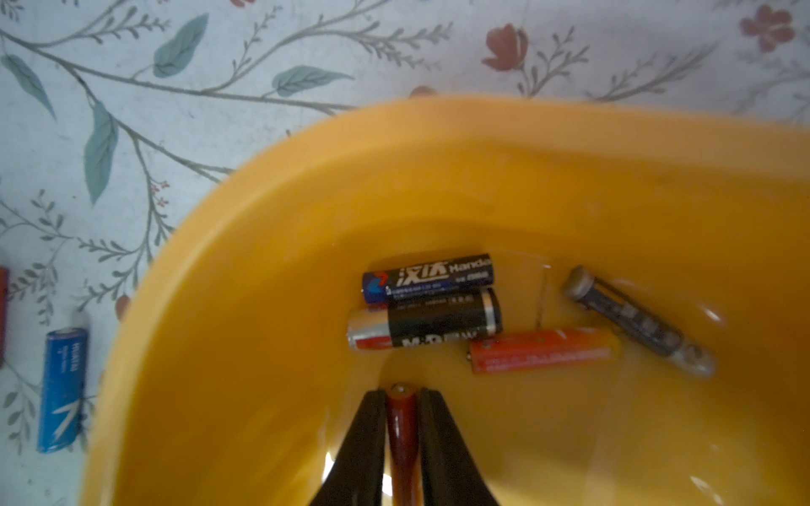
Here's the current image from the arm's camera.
In gripper terms, how much left/right and up/down until the tool tip points at the black-and-gold battery near (425, 317)? Give it in inches. Round it.
right 0, up 1

In this wrist-cam shot, is the orange battery near (543, 350) right of the fingers? Answer yes or no.
yes

On the wrist camera, does the arm need to shift up or down to be pointed dead at the orange battery near (543, 350)?
up

To point the jaws dead-on at the blurred grey battery near (639, 324), how much should they move horizontally and vertically in the tool frame? Give it in inches. Round it.
right 3, up 1

Which one is closer to the fingertips here, the blue-black battery near (427, 276) or the dark red-orange battery near (402, 437)?
dark red-orange battery

Tell me how far into the scene the orange battery near (543, 350) sits, measured from the camera. Give it in inches. Round it. Number only.
3

